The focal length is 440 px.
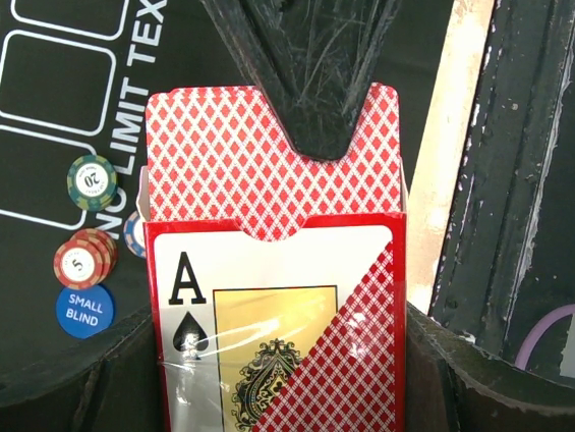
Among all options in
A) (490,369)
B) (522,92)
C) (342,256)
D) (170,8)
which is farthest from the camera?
(170,8)

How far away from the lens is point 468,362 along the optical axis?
0.085 metres

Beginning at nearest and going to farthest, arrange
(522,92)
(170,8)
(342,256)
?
(342,256)
(522,92)
(170,8)

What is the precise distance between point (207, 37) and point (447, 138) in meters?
0.208

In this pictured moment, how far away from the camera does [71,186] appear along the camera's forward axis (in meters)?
0.354

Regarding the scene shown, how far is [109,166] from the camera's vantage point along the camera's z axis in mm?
351

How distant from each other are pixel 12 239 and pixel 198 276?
33.5cm

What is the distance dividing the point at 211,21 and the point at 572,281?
0.353 metres

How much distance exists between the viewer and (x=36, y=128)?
0.368 metres

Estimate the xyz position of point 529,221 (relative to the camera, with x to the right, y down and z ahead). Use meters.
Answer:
(0.191, 0.004, 0.334)

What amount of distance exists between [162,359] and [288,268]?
40 millimetres

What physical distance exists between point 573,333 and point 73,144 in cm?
43.0

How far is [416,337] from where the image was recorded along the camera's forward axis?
10.1cm

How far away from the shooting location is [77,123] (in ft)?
1.199

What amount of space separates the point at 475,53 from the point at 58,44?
1.101 ft

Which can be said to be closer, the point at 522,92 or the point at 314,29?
the point at 314,29

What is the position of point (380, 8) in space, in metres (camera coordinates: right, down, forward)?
(0.019, -0.043, 0.090)

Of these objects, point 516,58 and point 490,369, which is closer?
point 490,369

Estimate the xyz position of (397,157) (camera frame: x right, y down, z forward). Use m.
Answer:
(0.027, -0.014, 0.106)

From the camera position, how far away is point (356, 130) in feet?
0.348

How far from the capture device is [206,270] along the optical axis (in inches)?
4.26

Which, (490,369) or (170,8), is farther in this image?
(170,8)

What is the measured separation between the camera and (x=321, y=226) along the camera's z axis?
10.6 cm
